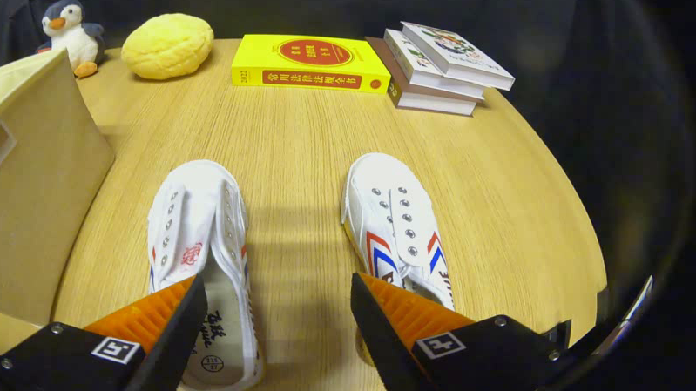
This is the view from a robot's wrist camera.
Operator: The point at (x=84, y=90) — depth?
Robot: Roughly 332 millimetres
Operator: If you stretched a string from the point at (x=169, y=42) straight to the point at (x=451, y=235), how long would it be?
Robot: Roughly 489 millimetres
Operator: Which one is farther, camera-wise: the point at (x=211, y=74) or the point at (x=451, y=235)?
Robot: The point at (x=211, y=74)
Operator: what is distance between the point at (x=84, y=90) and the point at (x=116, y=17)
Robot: Roughly 401 millimetres
